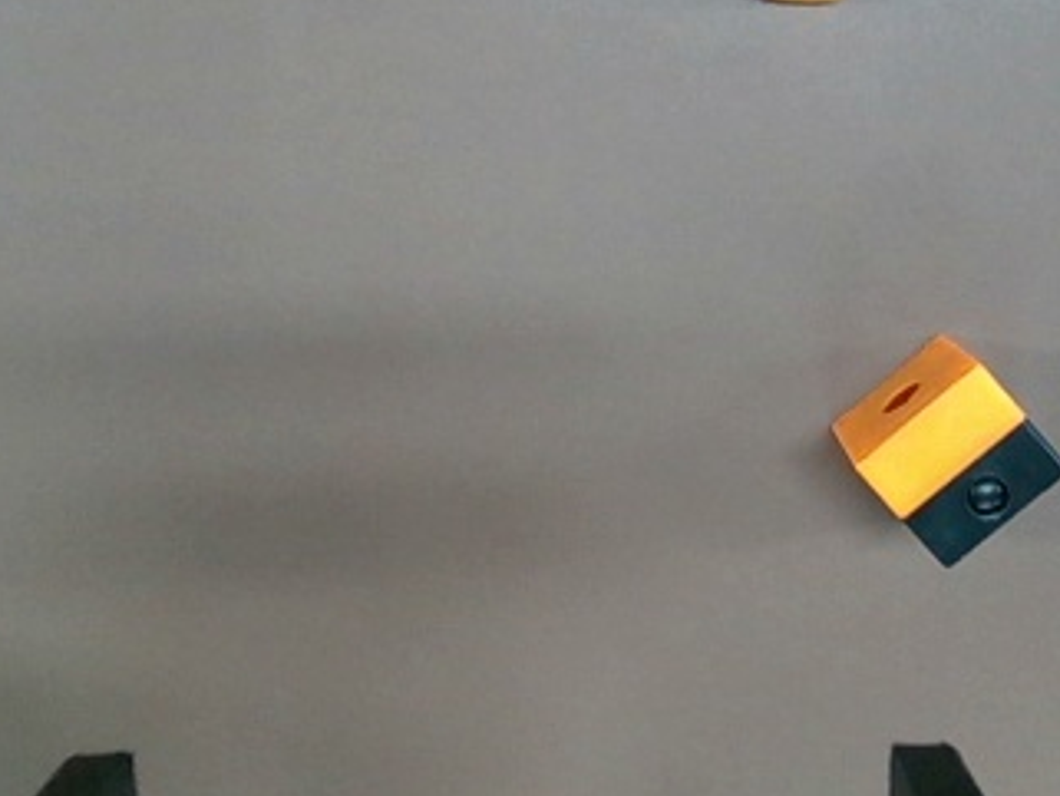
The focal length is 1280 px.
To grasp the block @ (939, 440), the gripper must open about 3 inches.
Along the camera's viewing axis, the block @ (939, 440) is 22 inches out.
